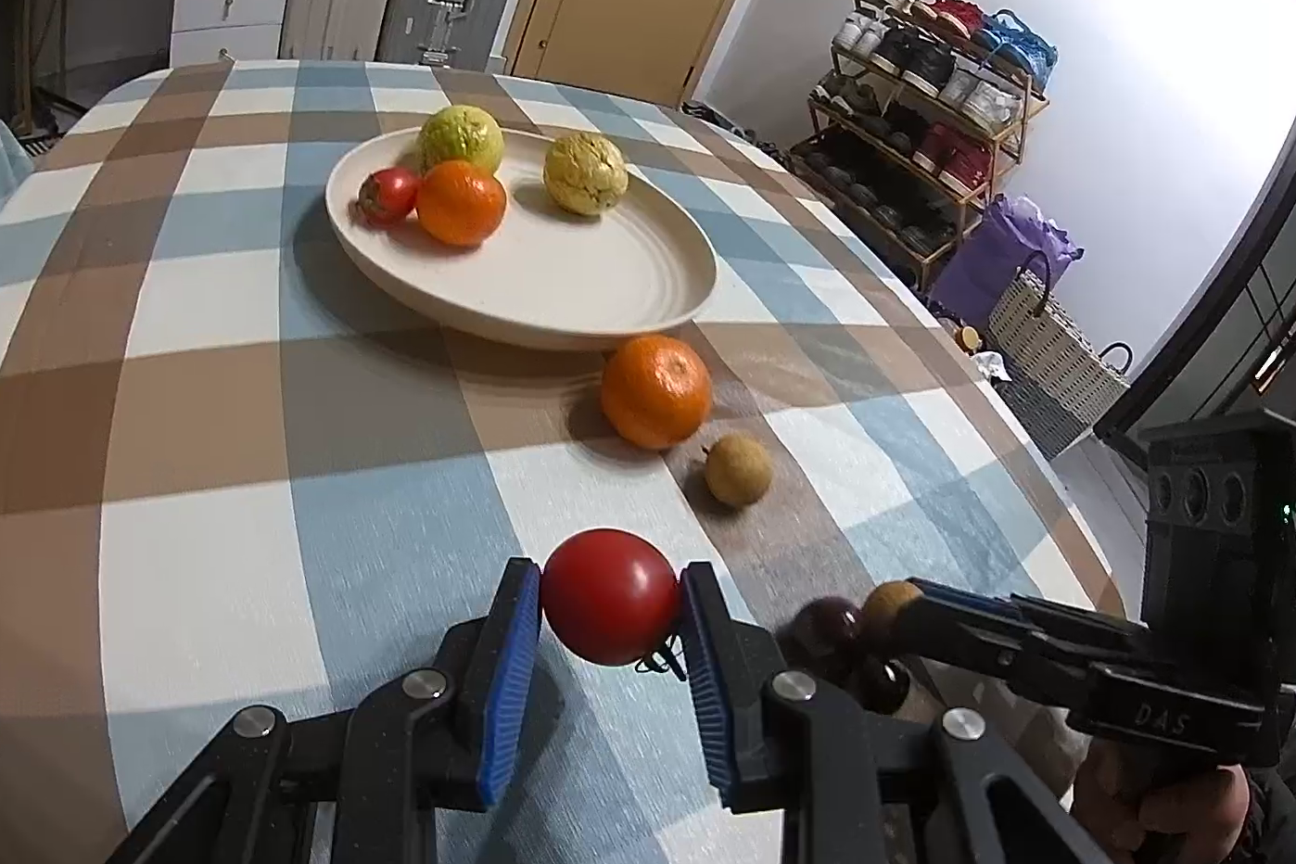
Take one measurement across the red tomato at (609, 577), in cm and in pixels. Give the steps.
Physical span: about 2.9 cm
Endpoints: (609, 529), (609, 665)
Apparent span = 665 - 529 = 136 px
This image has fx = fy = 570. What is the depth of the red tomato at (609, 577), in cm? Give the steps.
Depth = focal length * physical span / apparent span = 570 * 2.9 / 136 = 12.2 cm
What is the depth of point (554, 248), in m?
0.28
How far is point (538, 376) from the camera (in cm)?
21.8
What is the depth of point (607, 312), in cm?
25.7
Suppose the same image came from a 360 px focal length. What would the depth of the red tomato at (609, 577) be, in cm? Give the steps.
Depth = focal length * physical span / apparent span = 360 * 2.9 / 136 = 7.7 cm
